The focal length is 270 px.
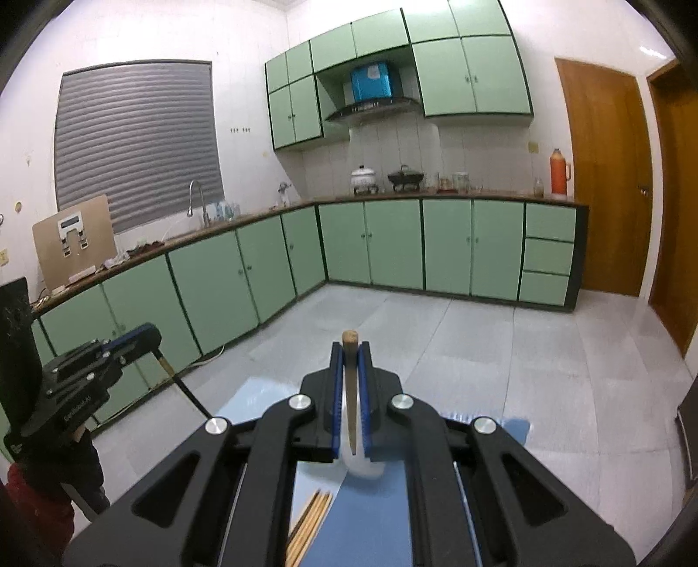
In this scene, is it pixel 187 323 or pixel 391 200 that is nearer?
pixel 187 323

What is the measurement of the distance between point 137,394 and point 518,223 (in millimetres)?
2590

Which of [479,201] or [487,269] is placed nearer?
[479,201]

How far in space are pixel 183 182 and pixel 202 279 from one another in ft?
3.007

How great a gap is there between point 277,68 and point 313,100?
0.671 metres

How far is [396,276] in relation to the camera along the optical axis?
214.1cm

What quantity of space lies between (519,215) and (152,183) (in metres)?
2.583

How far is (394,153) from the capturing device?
2.239 meters

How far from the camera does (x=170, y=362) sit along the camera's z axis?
4.254 feet

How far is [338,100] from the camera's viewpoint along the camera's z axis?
2.160 m

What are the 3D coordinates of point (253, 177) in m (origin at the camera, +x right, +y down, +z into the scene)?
(-0.924, -1.018, 2.273)

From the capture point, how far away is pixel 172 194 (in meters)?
1.635

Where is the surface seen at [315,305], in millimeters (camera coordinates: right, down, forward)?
(-289, 162, 2162)

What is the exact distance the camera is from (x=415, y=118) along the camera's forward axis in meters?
1.991

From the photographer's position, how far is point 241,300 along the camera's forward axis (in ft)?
5.547

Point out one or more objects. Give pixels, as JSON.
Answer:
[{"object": "wooden doors", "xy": [607, 175]}]

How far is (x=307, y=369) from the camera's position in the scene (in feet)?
4.660

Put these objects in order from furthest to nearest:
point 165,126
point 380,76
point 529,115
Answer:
point 380,76
point 165,126
point 529,115
